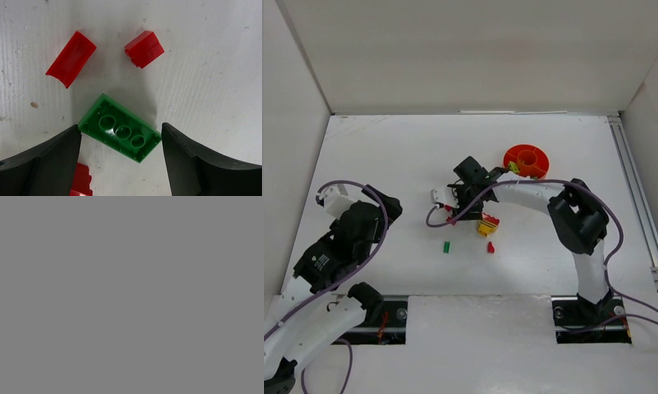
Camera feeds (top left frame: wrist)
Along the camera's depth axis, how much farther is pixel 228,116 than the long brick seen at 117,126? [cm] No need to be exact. It's 4 centimetres deeper.
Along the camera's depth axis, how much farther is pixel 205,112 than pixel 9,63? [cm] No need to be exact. It's 5 centimetres deeper.
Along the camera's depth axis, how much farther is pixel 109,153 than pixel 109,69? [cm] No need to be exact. It's 3 centimetres deeper.
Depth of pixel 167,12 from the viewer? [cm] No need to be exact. Maybe 13 centimetres.
